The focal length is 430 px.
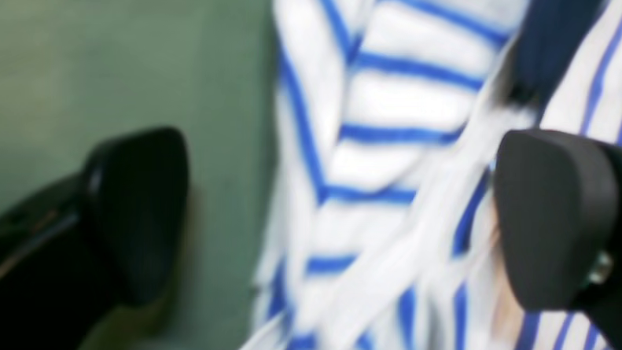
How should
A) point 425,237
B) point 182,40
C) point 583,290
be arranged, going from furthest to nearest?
point 182,40
point 425,237
point 583,290

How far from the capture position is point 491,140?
11.7 centimetres

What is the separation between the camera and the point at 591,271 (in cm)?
6.9

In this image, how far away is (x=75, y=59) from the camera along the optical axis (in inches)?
5.03

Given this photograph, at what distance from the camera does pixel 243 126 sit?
0.481ft

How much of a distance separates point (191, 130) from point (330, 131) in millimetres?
53

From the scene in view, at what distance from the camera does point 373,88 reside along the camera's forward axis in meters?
0.110

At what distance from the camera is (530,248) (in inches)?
3.18

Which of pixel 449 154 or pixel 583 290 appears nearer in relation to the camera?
pixel 583 290

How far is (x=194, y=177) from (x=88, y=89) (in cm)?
3.9

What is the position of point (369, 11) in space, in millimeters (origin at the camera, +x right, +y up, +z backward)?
(16, 43, -111)

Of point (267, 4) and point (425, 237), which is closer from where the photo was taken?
point (425, 237)

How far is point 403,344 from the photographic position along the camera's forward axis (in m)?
0.105

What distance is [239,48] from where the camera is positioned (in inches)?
5.76

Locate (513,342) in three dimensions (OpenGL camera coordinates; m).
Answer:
(0.059, -0.049, -0.119)

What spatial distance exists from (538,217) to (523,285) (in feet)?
0.050

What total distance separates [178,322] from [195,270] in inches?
0.66

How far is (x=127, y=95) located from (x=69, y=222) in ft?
0.235

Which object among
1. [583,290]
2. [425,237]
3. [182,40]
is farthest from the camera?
[182,40]

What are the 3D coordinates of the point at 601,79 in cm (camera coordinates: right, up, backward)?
(9.2, 3.0, -12.8)

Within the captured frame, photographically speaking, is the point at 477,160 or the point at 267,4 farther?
the point at 267,4

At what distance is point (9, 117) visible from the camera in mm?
122
